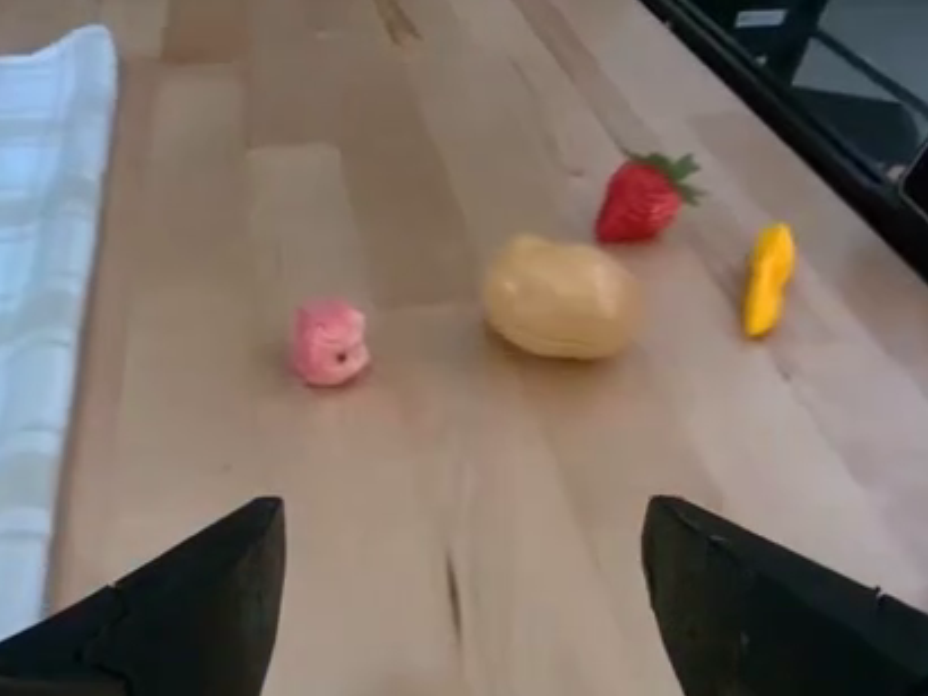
Q: If the picture were gradually cropped from its right side, which of the tan plastic potato or the small pink toy fruit located at (330,344) would survive longer? Format: JSON
A: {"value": "the small pink toy fruit"}
Q: If the frame were rotated by one half-turn, where would the tan plastic potato sit relative to the small pink toy fruit located at (330,344), right or left? Format: JSON
A: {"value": "left"}
